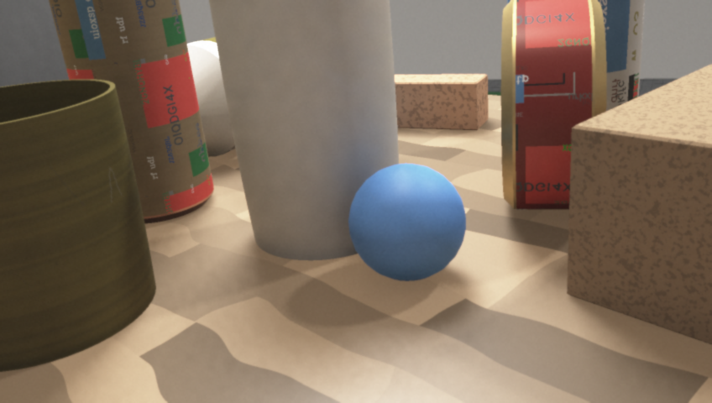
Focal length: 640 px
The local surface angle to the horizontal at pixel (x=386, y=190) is 36°.
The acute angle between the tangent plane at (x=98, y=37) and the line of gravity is 0°.
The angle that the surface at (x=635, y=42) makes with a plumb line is 0°.
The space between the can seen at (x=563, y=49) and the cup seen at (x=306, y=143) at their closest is 4.0 cm.
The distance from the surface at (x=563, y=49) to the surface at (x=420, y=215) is 7.8 cm.
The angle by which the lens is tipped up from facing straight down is 69°.
